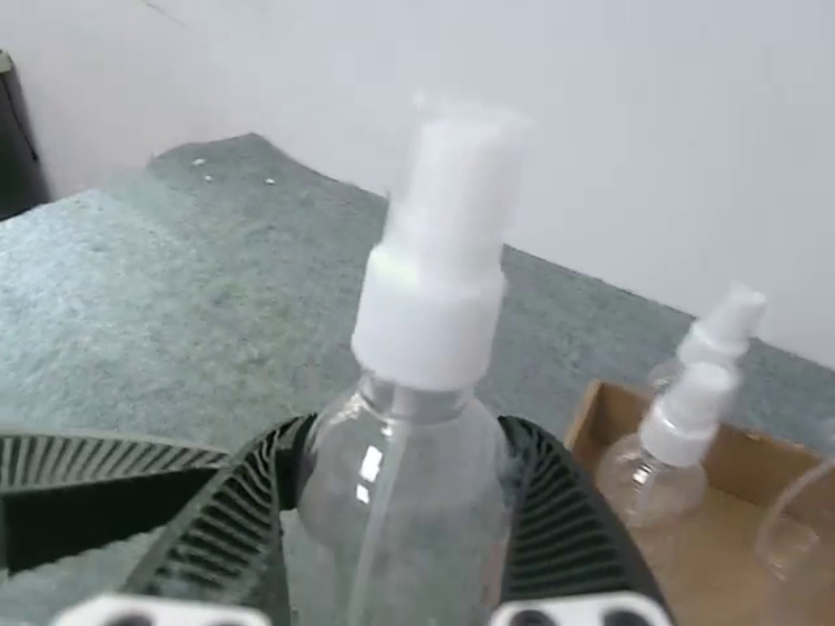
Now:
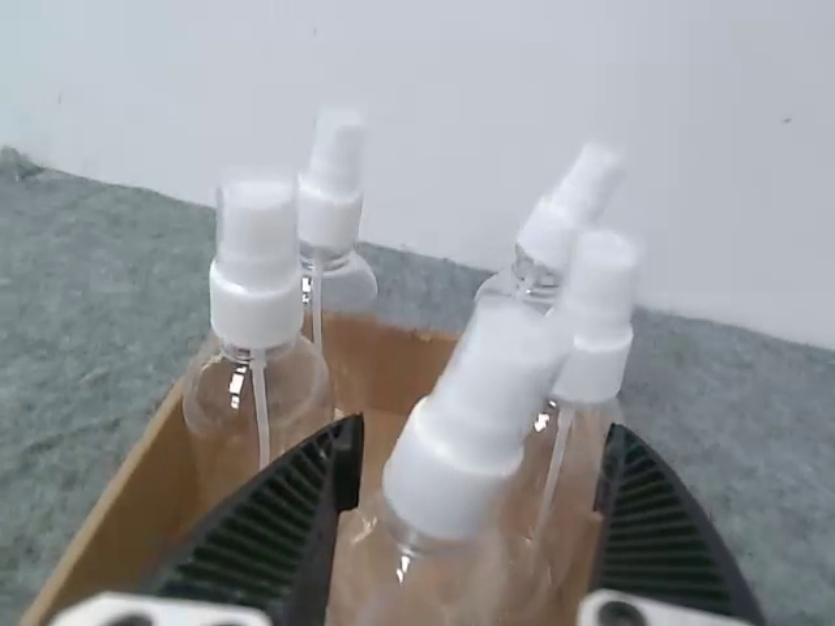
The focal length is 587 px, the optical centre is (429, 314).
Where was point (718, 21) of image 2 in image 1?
out of view
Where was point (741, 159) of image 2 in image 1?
out of view
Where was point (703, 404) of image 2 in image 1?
out of view
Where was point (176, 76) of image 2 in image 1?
[548, 124]
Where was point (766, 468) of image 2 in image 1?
out of view
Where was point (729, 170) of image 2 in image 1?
out of view
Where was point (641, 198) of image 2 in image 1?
out of view
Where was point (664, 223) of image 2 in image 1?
out of view
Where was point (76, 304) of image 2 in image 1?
hidden
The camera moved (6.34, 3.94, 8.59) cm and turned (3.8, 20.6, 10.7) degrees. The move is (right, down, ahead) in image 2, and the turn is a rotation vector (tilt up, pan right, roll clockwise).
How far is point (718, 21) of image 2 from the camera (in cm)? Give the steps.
Same point in image 1: out of view, so can't triangulate
Depth by eye: about 30.3 cm
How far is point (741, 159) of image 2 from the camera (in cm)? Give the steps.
Same point in image 1: out of view, so can't triangulate
Depth by eye: about 33.7 cm
